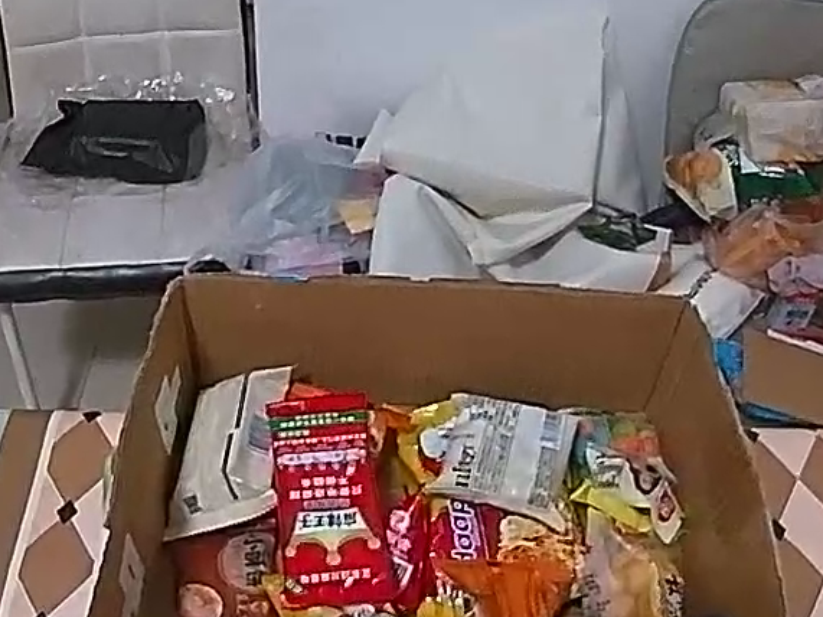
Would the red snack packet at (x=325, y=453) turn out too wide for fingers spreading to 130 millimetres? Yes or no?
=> No.
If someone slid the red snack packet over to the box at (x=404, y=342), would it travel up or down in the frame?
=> Up.
